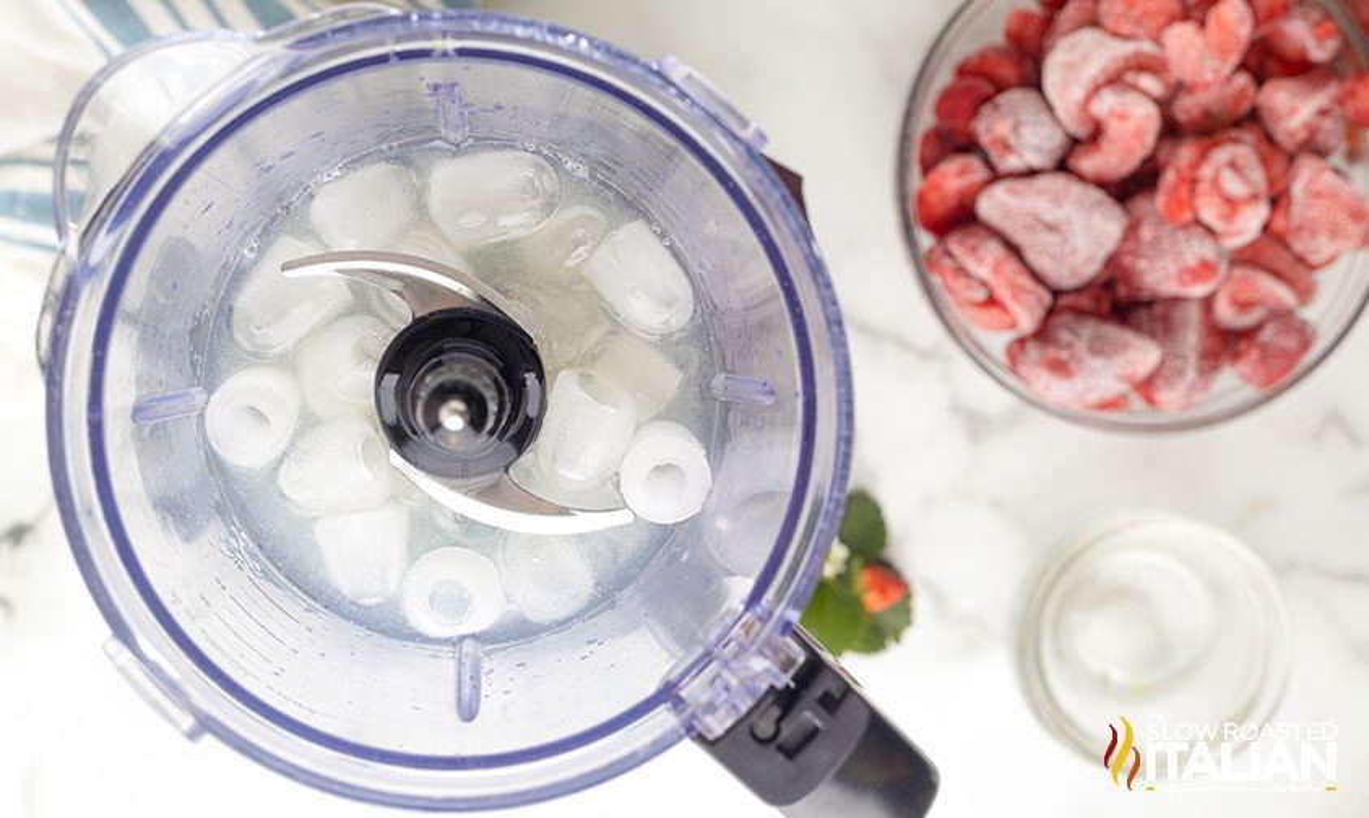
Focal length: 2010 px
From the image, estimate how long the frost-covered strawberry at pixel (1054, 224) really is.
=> 4 centimeters.
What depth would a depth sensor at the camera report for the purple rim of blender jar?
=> 46 centimeters.
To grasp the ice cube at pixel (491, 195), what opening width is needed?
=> 2 centimeters.
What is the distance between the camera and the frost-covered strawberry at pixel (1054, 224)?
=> 54 centimeters.
